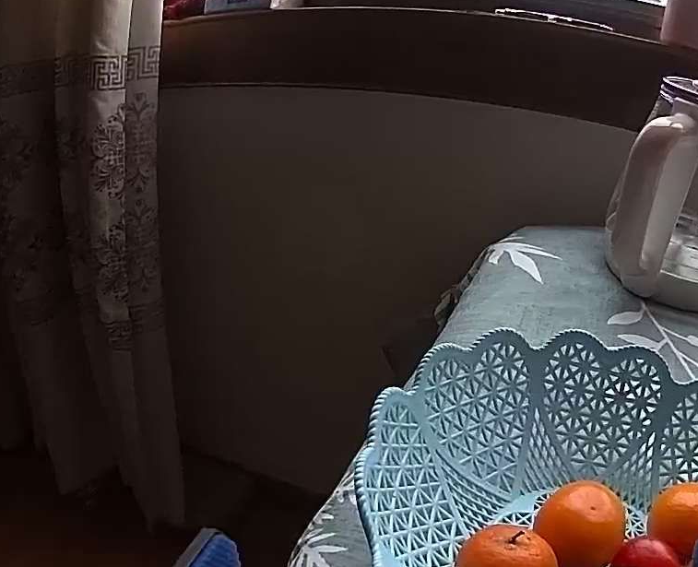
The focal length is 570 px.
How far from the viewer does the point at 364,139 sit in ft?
2.46

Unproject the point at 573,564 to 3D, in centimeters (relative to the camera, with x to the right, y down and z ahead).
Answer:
(8.3, 10.6, 18.4)

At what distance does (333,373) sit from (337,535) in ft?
2.25

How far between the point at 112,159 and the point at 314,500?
728mm

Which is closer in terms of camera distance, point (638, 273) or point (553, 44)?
point (638, 273)

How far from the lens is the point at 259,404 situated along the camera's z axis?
101.5 centimetres

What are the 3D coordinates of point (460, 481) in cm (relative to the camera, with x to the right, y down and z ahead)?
(4.7, 8.5, 23.1)

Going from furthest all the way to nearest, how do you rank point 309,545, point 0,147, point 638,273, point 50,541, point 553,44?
point 50,541
point 0,147
point 553,44
point 638,273
point 309,545

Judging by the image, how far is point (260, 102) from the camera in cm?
79.8

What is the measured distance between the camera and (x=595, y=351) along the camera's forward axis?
268mm

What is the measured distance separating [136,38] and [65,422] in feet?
2.33

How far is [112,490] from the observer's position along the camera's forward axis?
111.8 cm

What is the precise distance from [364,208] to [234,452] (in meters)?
0.60

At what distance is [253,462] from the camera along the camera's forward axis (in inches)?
43.03

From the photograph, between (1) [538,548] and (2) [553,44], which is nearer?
(1) [538,548]

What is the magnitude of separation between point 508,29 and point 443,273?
336 mm

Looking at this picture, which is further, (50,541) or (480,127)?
(50,541)

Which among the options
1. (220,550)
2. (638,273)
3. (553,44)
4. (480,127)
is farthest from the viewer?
(480,127)

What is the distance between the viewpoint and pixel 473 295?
0.42m

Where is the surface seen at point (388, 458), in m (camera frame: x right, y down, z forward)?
(0.014, 0.064, 0.202)

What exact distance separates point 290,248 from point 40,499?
0.84 meters

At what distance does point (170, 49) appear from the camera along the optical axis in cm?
83.0

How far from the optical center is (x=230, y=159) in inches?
33.47
